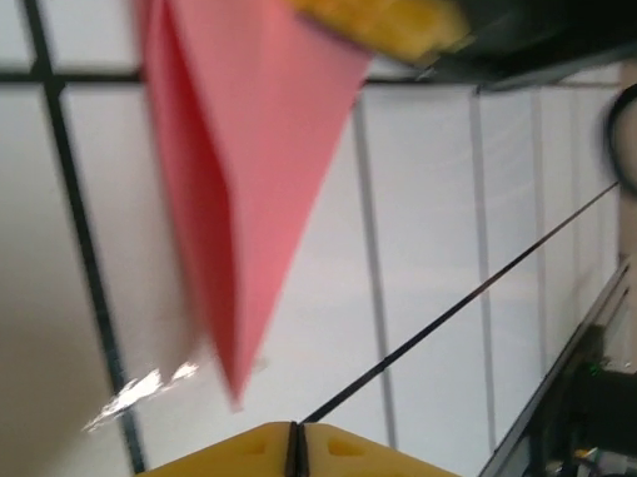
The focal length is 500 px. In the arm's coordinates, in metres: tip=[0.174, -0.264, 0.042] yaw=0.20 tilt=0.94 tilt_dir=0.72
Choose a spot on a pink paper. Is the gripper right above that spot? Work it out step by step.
Pink paper: at (253, 89)
Where the gripper would land: (184, 405)
Error right in the picture ≈ 0.019 m
Error up in the picture ≈ 0.077 m
Picture right, in the arm's axes = (cos(yaw), sin(yaw)) = (cos(0.20), sin(0.20)) = (0.980, 0.199)
Picture up, in the arm's axes = (-sin(yaw), cos(yaw)) = (-0.199, 0.980)
Move = error right * picture right + error up * picture up = 0.019 * (0.980, 0.199) + 0.077 * (-0.199, 0.980) = (0.003, 0.079) m
New position = tip + move = (0.174, -0.264) + (0.003, 0.079) = (0.177, -0.185) m
Length of the move = sqrt(0.003^2 + 0.079^2) = 0.079 m
Lined up (within 0.02 m)? 0.079 >= 0.02, so no
